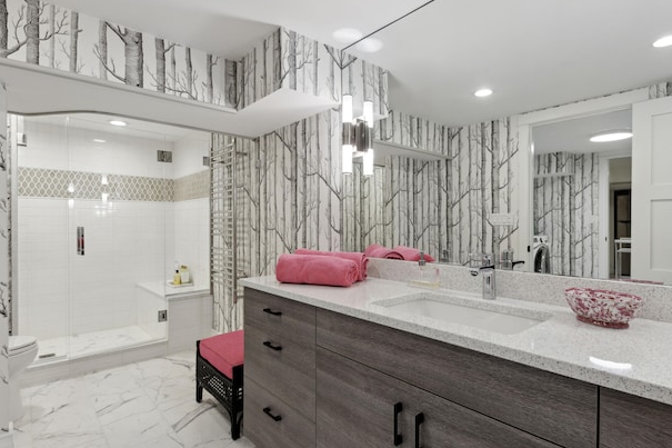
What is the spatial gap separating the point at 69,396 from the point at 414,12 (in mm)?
3301

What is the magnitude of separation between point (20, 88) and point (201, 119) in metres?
0.93

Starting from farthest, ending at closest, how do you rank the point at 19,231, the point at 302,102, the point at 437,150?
the point at 19,231 → the point at 302,102 → the point at 437,150

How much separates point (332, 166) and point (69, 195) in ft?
9.37

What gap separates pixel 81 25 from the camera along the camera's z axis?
179 centimetres

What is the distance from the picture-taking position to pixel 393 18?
1733 millimetres

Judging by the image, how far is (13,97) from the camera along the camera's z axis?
2017mm

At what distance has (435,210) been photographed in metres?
1.67

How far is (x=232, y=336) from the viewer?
7.77 ft

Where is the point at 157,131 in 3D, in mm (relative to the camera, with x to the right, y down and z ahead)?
(-1920, -992, 3797)

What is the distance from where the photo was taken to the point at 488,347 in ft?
2.73

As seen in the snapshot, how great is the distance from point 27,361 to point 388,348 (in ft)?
8.15

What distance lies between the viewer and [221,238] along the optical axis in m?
3.50

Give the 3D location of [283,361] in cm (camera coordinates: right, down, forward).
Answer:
(-23, 61, 155)

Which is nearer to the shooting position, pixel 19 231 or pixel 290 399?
pixel 290 399

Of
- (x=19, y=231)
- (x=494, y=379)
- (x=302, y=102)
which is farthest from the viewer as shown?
(x=19, y=231)

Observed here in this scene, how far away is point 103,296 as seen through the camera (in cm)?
364

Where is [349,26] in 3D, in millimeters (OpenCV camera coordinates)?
(71, -1028, 1816)

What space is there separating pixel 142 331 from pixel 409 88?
3467 millimetres

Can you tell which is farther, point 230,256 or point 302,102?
point 230,256

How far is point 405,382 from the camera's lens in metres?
1.04

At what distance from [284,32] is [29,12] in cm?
118

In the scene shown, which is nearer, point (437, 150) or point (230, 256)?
point (437, 150)
